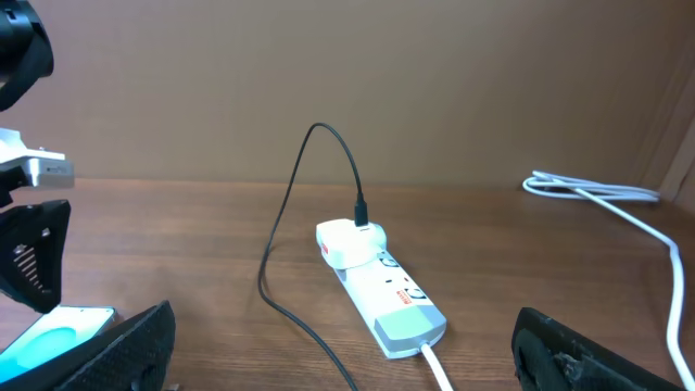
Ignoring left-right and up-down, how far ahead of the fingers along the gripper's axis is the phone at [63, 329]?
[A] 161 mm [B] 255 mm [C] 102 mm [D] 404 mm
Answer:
A
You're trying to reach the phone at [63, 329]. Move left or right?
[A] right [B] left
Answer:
B
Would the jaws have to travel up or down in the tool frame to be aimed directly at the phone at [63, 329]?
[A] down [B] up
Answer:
A
